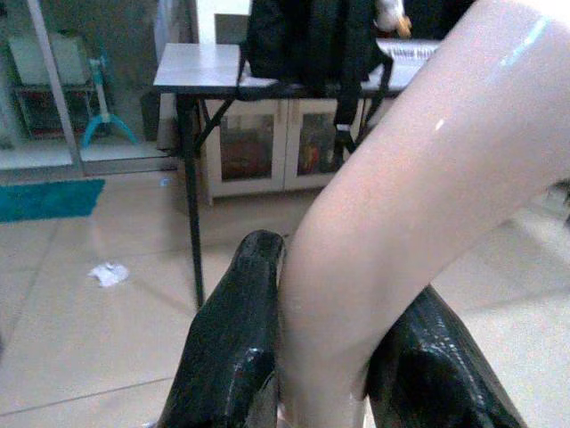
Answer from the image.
What's the distance to the surface at column 314, row 250 from the camera position (mm)? Digits only.
Answer: 61
Compute the norm of the vector from the surface at column 285, row 369 to the surface at column 314, row 250. Give it in mm. Digits only.
Answer: 25
What's the depth to the surface at column 133, row 374 (mm)? Digits only.
Answer: 878
please estimate depth for the surface at column 354, row 100
Give it in mm. Digits only.
Answer: 648
Which is closest to the camera between the surface at column 285, row 369 and the surface at column 224, row 28?
Answer: surface at column 285, row 369
How far would I have to move to get from the surface at column 439, row 316 to the surface at column 298, row 248 in a straight line (mm)? Digits only.
Answer: 26
Looking at this photo, what's the depth of the surface at column 439, row 316 (mm)? Digits only.
Answer: 61
What depth would a depth sensor at the camera report for the surface at column 298, row 248 (mm)? Digits only.
Answer: 64
